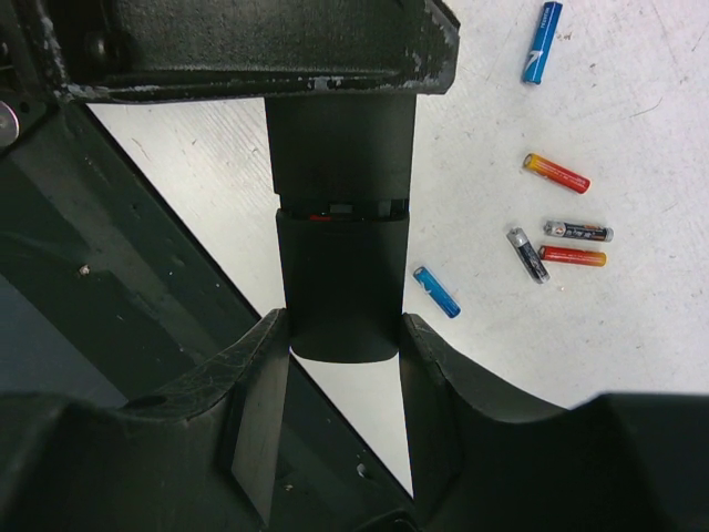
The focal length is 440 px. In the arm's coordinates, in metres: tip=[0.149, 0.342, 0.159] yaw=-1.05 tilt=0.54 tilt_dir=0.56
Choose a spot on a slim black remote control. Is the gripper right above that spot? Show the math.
Slim black remote control: at (341, 155)
Spot straight below the gripper: (343, 319)
Error right in the picture ~ 0.001 m
Error up in the picture ~ 0.057 m
Picture right, in the arm's axes = (cos(yaw), sin(yaw)) = (cos(-1.05), sin(-1.05)) = (0.498, -0.867)
Picture up, in the arm's axes = (-sin(yaw), cos(yaw)) = (0.867, 0.498)
Move = error right * picture right + error up * picture up = 0.001 * (0.498, -0.867) + 0.057 * (0.867, 0.498) = (0.050, 0.028) m
Target = tip + move = (0.149, 0.342) + (0.050, 0.028) = (0.199, 0.370) m
Distance to move = sqrt(0.050**2 + 0.028**2) = 0.057 m
Lined up (within 0.02 m)? 0.057 >= 0.02, so no
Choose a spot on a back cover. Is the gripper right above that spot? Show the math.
Back cover: at (338, 277)
Spot straight below the gripper: (343, 319)
Error right in the picture ~ -0.001 m
Error up in the picture ~ 0.021 m
Picture right, in the arm's axes = (cos(yaw), sin(yaw)) = (cos(-1.05), sin(-1.05)) = (0.498, -0.867)
Picture up, in the arm's axes = (-sin(yaw), cos(yaw)) = (0.867, 0.498)
Move = error right * picture right + error up * picture up = -0.001 * (0.498, -0.867) + 0.021 * (0.867, 0.498) = (0.018, 0.011) m
Target = tip + move = (0.149, 0.342) + (0.018, 0.011) = (0.167, 0.353) m
Distance to move = sqrt(0.018**2 + 0.011**2) = 0.021 m
Lined up (within 0.02 m)? 0.021 >= 0.02, so no
